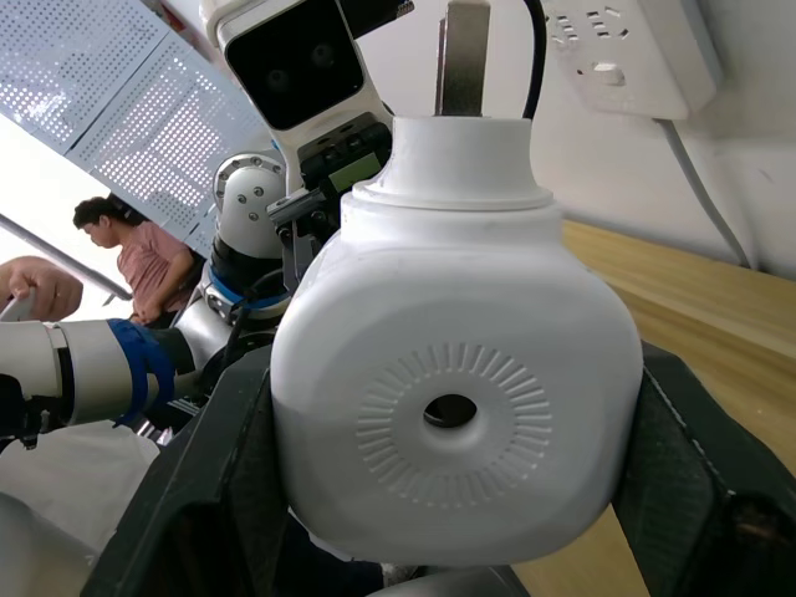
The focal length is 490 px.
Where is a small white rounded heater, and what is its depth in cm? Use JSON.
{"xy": [457, 367], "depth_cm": 7.2}
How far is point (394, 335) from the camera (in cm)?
7.0
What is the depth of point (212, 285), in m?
0.326
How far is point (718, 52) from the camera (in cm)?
27.0
